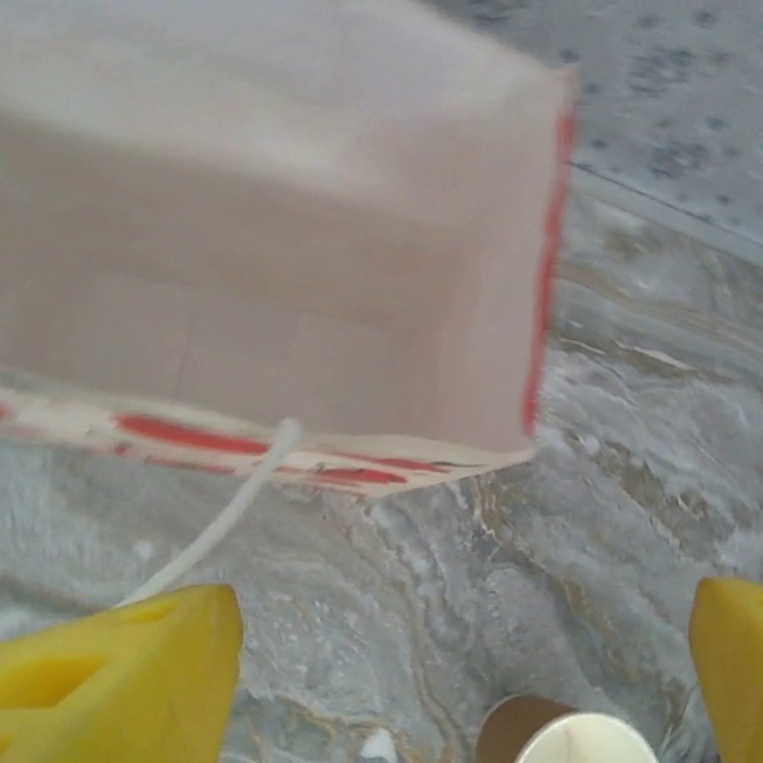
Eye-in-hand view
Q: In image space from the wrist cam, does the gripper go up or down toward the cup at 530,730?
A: The gripper, to aim squarely at the cup at 530,730, must move in the image down.
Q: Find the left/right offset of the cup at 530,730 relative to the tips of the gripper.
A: The sideways correction needed to align the end effector with the cup at 530,730 is 0.035 meters to the right.
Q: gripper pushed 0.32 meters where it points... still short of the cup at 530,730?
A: nope
